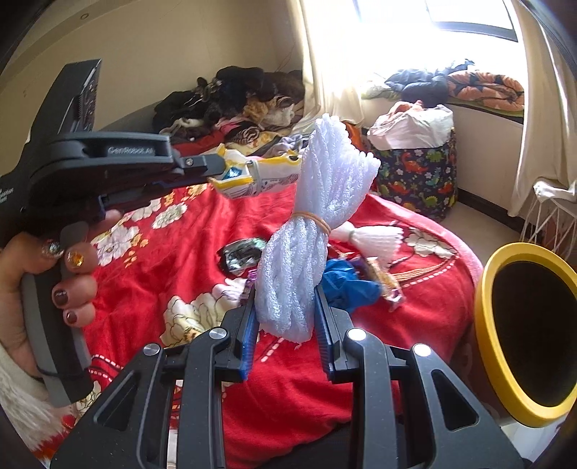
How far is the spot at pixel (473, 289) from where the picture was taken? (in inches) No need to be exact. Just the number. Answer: 9
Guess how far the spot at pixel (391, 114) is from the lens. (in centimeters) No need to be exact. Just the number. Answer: 96
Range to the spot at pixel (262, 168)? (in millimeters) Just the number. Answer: 179
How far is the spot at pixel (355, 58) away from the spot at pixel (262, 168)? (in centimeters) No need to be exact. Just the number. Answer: 190
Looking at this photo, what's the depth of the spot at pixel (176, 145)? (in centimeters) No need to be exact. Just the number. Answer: 132
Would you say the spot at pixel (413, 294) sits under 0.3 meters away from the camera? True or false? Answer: True
